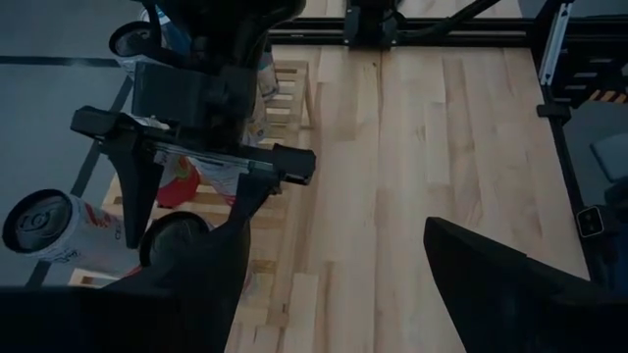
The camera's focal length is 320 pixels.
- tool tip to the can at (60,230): 25.6 cm
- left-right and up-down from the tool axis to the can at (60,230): left 21.4 cm; down 6.8 cm
